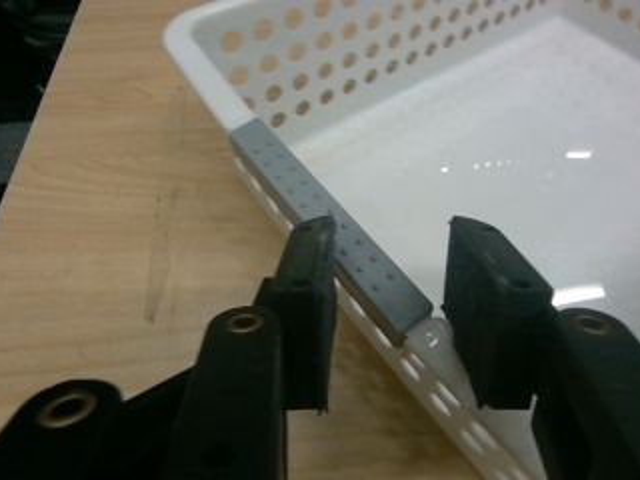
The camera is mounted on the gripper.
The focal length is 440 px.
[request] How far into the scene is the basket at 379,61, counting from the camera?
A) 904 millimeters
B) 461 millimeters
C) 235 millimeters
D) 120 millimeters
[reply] C) 235 millimeters
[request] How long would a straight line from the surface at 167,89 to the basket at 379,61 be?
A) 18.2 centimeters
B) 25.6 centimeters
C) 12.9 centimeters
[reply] C) 12.9 centimeters
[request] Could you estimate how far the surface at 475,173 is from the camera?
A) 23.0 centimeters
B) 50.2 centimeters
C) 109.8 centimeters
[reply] A) 23.0 centimeters
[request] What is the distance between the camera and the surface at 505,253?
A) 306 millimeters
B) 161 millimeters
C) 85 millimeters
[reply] C) 85 millimeters
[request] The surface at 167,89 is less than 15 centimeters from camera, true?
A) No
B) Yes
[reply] A) No
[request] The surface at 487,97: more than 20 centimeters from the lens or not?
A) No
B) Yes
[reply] B) Yes
